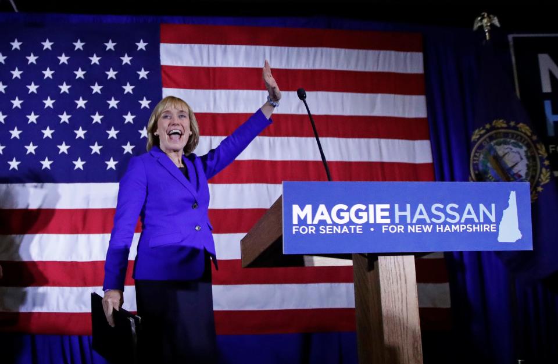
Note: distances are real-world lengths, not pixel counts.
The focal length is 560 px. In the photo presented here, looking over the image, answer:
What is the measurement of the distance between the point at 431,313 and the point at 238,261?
1183 mm

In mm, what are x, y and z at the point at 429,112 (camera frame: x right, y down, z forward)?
(968, -448, 3613)

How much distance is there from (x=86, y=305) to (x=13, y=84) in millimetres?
1360

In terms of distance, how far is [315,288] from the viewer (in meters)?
3.21

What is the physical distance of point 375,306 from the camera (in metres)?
1.04

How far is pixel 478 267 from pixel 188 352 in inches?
92.8

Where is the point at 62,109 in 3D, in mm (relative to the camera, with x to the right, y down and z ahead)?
(-1265, -426, 3275)

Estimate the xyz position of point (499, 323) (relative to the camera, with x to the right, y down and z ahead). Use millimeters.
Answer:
(1339, 855, 3402)

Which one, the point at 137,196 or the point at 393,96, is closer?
the point at 137,196

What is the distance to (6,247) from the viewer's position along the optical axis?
306 cm

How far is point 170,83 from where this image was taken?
11.0ft

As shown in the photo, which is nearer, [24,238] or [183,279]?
[183,279]

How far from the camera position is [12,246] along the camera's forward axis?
121 inches

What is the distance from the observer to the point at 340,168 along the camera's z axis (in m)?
3.39

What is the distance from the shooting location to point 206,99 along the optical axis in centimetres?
336

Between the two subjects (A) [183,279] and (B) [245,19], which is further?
(B) [245,19]

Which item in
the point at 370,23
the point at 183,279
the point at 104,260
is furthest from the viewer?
the point at 370,23

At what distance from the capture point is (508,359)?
11.0 ft

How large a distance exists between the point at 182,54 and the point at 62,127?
2.71 feet

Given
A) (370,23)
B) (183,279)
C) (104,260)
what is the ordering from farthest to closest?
1. (370,23)
2. (104,260)
3. (183,279)

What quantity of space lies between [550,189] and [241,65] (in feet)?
6.47

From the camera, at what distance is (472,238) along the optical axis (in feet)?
3.27

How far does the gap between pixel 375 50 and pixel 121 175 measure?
1766 millimetres
